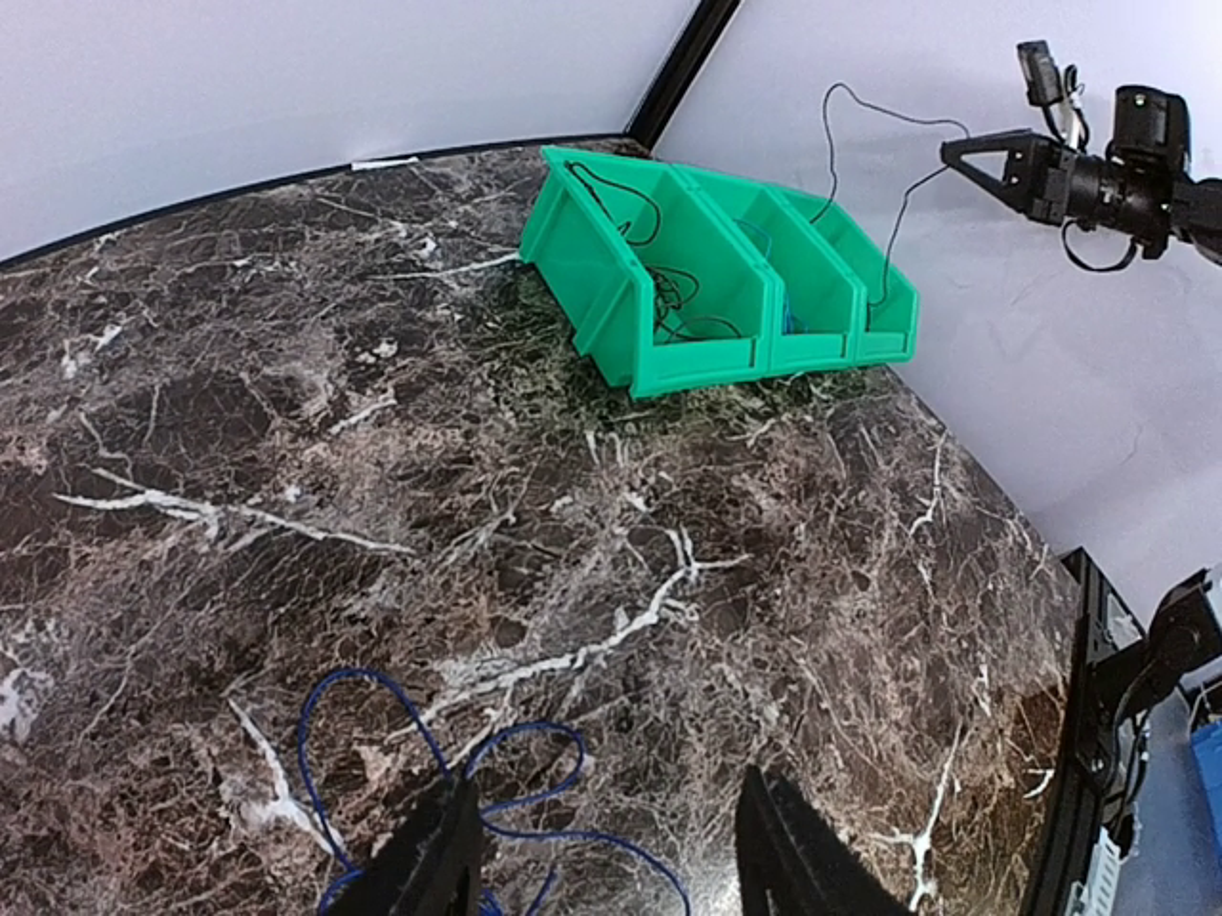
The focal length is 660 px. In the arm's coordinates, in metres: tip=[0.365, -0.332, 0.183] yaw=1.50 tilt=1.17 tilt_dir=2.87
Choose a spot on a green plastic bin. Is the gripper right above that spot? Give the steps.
Green plastic bin: at (596, 249)
Going straight down, the gripper lands at: (421, 867)
Offset right in the image ≈ 0.043 m
Offset up in the image ≈ 0.333 m
Image right, in the arm's axes = (cos(yaw), sin(yaw)) = (cos(1.50), sin(1.50)) = (0.071, 0.997)
Image up, in the arm's axes = (-sin(yaw), cos(yaw)) = (-0.997, 0.071)
Move = offset right * image right + offset up * image up = 0.043 * (0.071, 0.997) + 0.333 * (-0.997, 0.071) = (-0.329, 0.067) m
New position = tip + move = (0.365, -0.332) + (-0.329, 0.067) = (0.036, -0.265) m
Distance to move = sqrt((-0.329)^2 + 0.067^2) = 0.336 m
Lined up (within 0.02 m)? 0.336 >= 0.02, so no
